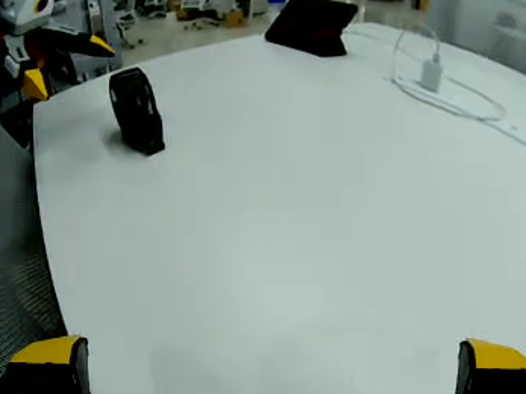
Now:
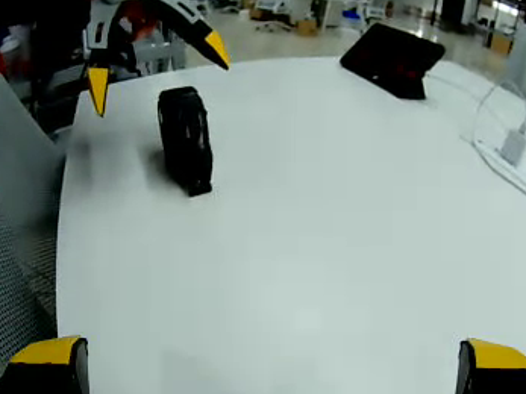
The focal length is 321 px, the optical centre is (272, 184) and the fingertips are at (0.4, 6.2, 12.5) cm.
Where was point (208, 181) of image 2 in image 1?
[160, 140]
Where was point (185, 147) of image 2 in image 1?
[137, 116]
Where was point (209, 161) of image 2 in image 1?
[159, 123]
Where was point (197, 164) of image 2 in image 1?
[149, 127]
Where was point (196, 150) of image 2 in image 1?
[147, 116]
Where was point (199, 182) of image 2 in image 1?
[152, 143]
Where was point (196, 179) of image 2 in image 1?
[149, 141]
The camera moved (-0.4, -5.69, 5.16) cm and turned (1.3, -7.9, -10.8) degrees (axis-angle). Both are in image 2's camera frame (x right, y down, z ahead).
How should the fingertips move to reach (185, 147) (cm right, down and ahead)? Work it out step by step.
Same point in image 1: (137, 116)
Lens distortion: too large to triangulate
Depth by eye ≈ 29.6 cm
Right of the camera ≈ -8.3 cm
Down from the camera ≈ -3.5 cm
Offset = (right, down, depth) - fingertips = (-8.3, -3.5, 29.6) - (0.4, 6.2, 12.5) = (-8.7, -9.7, 17.1) cm
Between the fingers? no
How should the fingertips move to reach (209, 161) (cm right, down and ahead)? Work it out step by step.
Same point in image 1: (159, 123)
Lens distortion: too large to triangulate
Depth by eye ≈ 31.0 cm
Right of the camera = (x - centre x) * depth / focal length = (209 - 272) * 31.0 / 321 = -6.1 cm
Down from the camera = (y - centre y) * depth / focal length = (161 - 184) * 31.0 / 321 = -2.2 cm
Offset = (right, down, depth) - fingertips = (-6.1, -2.2, 31.0) - (0.4, 6.2, 12.5) = (-6.5, -8.4, 18.5) cm
Between the fingers? no
